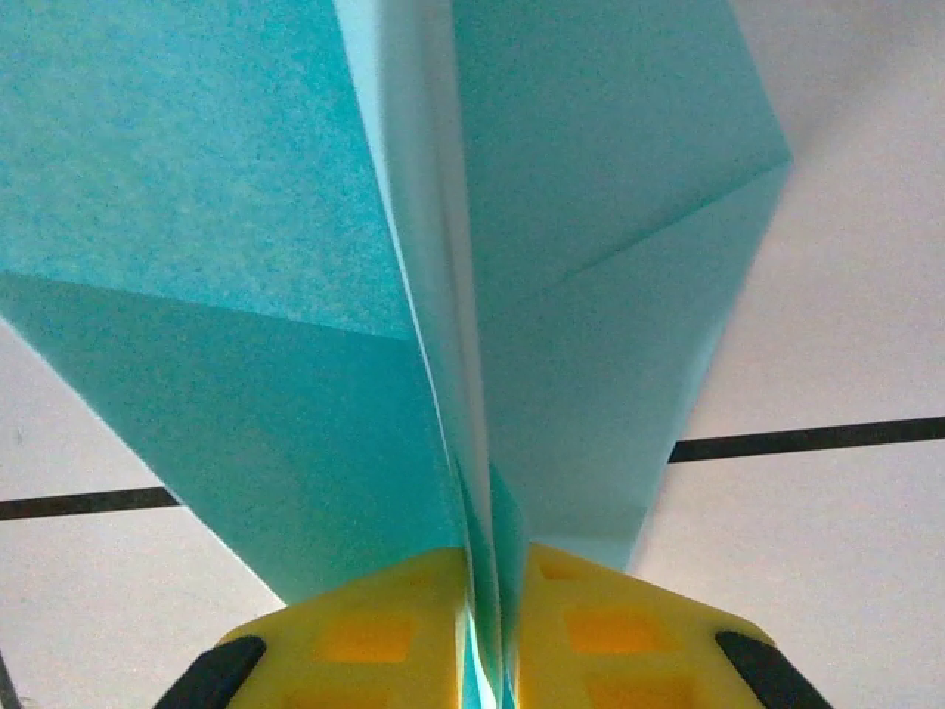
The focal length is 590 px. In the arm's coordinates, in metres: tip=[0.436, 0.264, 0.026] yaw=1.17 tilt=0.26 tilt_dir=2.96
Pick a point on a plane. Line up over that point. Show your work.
Plane: pixel (591, 222)
Going straight down, the gripper lands at: (487, 546)
Error right in the picture ≈ 0.016 m
Error up in the picture ≈ 0.055 m
Picture right, in the arm's axes = (cos(yaw), sin(yaw)) = (cos(1.17), sin(1.17)) = (0.390, 0.921)
Picture up, in the arm's axes = (-sin(yaw), cos(yaw)) = (-0.921, 0.390)
Move = error right × picture right + error up × picture up = 0.016 × (0.390, 0.921) + 0.055 × (-0.921, 0.390) = (-0.044, 0.036) m
Target = tip + move = (0.436, 0.264) + (-0.044, 0.036) = (0.392, 0.300) m
Distance to move = √((-0.044)² + 0.036²) = 0.057 m
Already lined up (within 0.02 m)? 0.057 ≥ 0.02, so no
